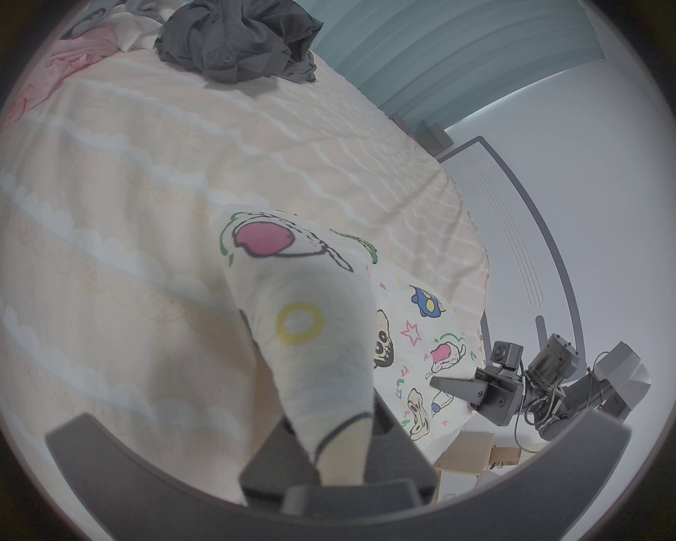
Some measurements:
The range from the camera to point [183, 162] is 4.3 in.
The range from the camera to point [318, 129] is 10.3 in.
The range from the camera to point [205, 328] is 3.2 in.
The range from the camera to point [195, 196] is 4.3 in.
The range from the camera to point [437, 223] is 20.2 in.
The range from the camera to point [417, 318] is 7.0 in.
